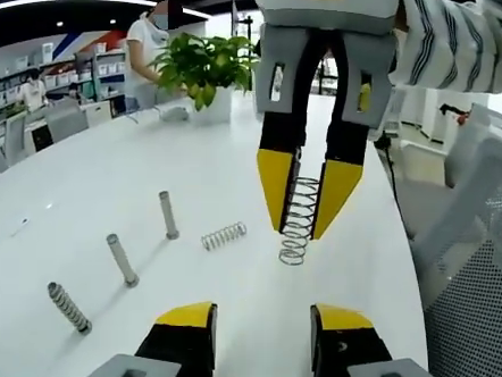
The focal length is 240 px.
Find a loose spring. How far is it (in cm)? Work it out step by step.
Location: (225, 237)
Opposite edges: (202, 245), (246, 227)
Span in the image = √((246 - 202)² + (245 - 227)²) = 48 px
Physical span ≈ 5.5 cm
Distance from the camera = focal length × physical span / span in the image = 240 × 5.5 / 48 = 27.5 cm
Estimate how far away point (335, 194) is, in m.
0.124
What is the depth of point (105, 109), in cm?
255.5
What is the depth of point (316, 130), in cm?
73.4
